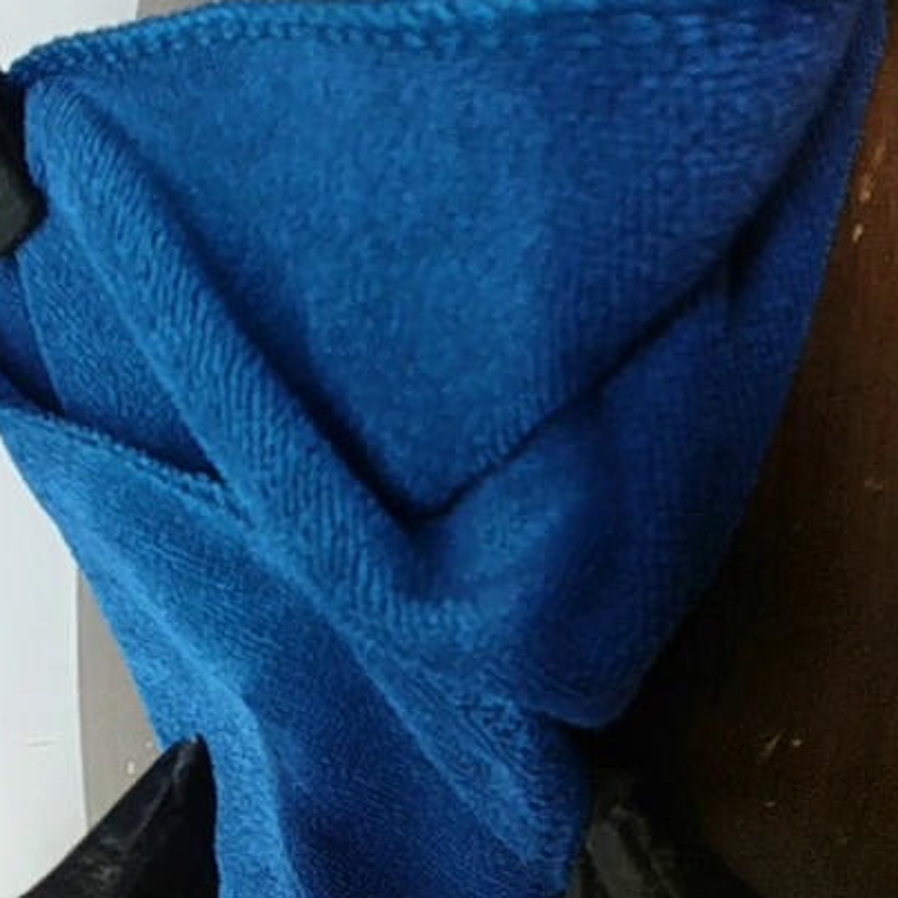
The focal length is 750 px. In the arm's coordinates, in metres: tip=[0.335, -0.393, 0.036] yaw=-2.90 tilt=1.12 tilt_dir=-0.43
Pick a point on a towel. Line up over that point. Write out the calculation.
Towel: pixel (383, 352)
Going straight down, the gripper lands at: (393, 783)
Error right in the image ≈ 0.019 m
Error up in the image ≈ 0.054 m
Image right, in the arm's axes = (cos(yaw), sin(yaw)) = (cos(-2.90), sin(-2.90)) = (-0.971, -0.239)
Image up, in the arm's axes = (-sin(yaw), cos(yaw)) = (0.239, -0.971)
Move = error right * image right + error up * image up = 0.019 * (-0.971, -0.239) + 0.054 * (0.239, -0.971) = (-0.006, -0.057) m
New position = tip + move = (0.335, -0.393) + (-0.006, -0.057) = (0.329, -0.450) m
Distance to move = sqrt((-0.006)^2 + (-0.057)^2) = 0.057 m
Already lined up (within 0.02 m)? 0.057 >= 0.02, so no
